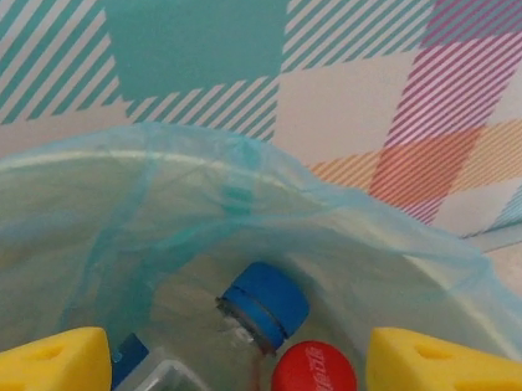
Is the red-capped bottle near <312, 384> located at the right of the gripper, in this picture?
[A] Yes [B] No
A
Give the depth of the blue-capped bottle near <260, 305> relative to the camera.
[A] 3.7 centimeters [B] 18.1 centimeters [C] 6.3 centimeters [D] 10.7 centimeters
B
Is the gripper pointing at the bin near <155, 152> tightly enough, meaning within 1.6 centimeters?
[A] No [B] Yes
A
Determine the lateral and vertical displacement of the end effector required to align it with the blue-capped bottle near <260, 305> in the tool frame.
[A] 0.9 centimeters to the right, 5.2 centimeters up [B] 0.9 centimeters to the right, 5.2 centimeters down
B
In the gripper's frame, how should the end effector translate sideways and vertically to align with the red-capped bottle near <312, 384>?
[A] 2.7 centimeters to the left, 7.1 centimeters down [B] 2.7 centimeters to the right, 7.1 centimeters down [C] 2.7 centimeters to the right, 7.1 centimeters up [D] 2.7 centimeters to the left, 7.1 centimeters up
B
